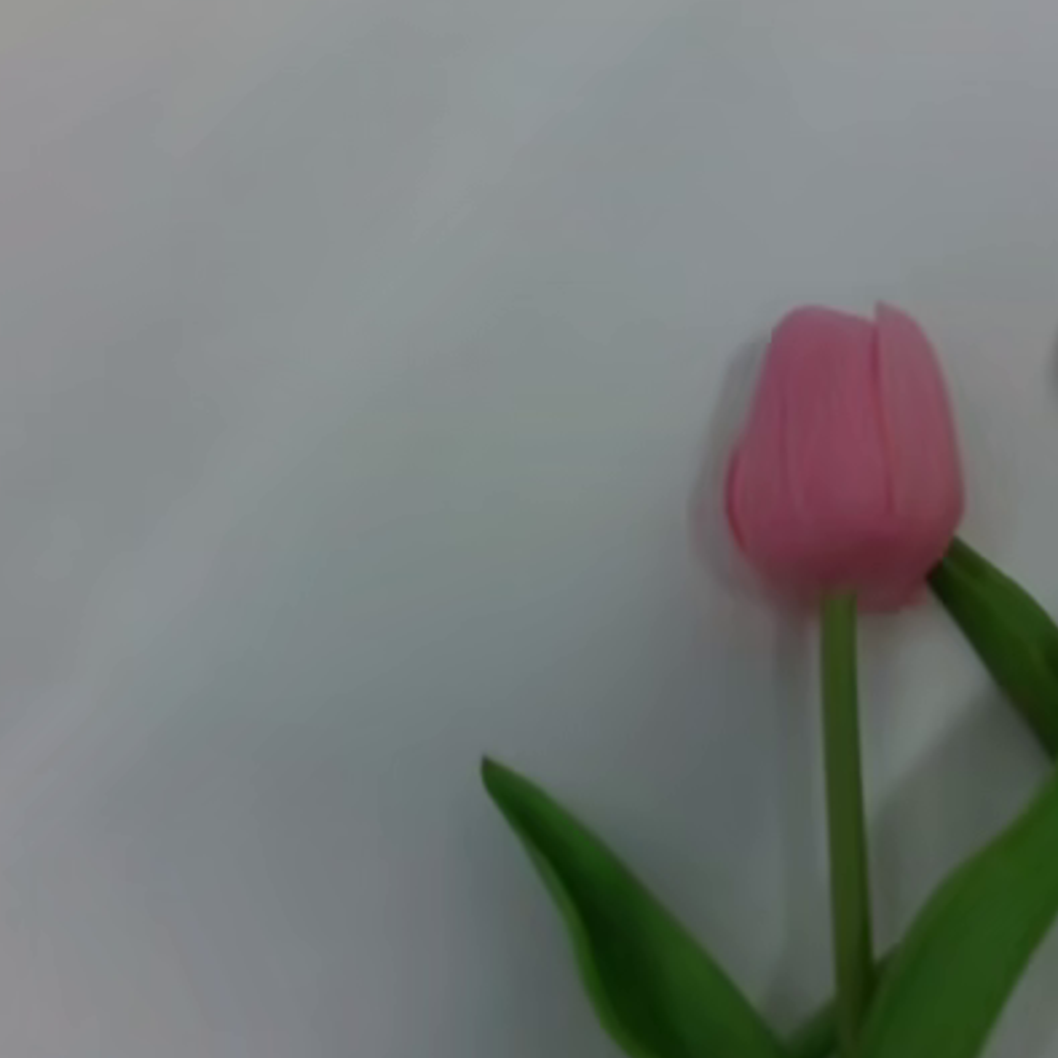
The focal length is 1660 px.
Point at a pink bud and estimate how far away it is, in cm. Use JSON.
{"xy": [845, 470], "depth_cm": 23.2}
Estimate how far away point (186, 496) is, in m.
0.284
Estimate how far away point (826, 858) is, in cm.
24.2
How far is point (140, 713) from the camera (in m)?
0.269
